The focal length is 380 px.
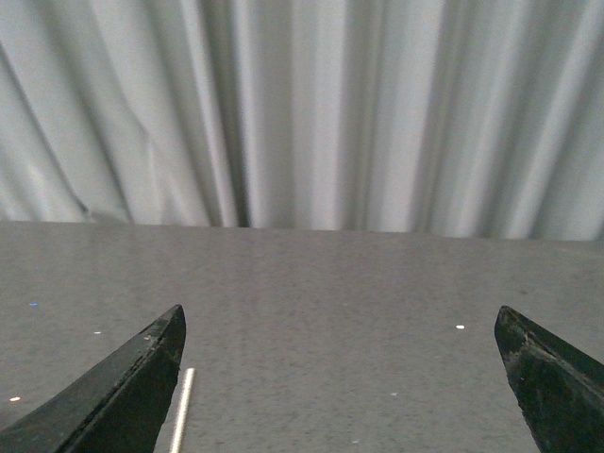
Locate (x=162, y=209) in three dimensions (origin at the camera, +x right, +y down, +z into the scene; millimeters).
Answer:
(-259, -41, 695)

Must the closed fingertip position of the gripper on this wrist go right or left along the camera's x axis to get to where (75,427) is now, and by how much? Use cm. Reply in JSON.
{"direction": "left", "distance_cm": 4.4}

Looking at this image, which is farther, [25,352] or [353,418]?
[25,352]

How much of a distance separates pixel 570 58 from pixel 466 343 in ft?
1.40

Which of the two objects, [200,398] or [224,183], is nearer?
[200,398]

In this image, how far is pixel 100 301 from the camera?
1.651 ft

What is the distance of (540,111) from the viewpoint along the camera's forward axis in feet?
1.90

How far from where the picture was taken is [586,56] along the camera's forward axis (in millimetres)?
520

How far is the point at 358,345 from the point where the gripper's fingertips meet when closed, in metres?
0.37

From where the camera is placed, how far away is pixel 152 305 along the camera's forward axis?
500 mm

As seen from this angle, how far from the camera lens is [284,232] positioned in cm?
66.5

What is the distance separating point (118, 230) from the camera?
2.140ft

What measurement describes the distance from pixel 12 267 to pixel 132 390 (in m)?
0.63

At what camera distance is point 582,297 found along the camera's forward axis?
1.761 feet

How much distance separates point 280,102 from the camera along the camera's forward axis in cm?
61.7

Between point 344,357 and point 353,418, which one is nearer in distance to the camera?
point 353,418

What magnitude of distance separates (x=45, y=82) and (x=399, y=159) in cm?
56.8

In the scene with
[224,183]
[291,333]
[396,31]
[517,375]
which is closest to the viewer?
[517,375]

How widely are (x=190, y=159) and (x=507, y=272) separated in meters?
0.56

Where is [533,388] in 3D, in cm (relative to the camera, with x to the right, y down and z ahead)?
(5.3, 3.6, 8.5)

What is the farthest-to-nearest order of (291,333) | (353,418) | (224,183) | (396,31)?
(224,183) > (396,31) > (291,333) > (353,418)

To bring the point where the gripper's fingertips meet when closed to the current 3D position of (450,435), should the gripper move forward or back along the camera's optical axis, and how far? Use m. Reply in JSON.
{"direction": "forward", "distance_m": 0.260}

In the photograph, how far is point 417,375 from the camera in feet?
1.37

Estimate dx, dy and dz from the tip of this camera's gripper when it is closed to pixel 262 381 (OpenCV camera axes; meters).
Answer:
(-0.051, 0.141, 0.305)

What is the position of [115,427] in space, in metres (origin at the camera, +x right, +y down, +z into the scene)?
(-0.035, 0.036, 0.069)

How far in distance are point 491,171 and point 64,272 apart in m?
0.70

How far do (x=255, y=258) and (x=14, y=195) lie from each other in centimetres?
49.5
